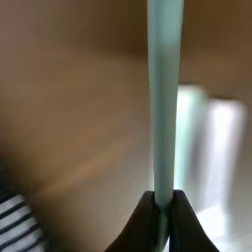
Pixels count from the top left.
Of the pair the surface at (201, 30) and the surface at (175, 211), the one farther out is the surface at (201, 30).
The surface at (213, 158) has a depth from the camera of 22 centimeters.
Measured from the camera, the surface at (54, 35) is 25 centimeters away.
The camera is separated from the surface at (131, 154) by 24 centimeters.
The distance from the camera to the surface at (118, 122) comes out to 24 centimeters.
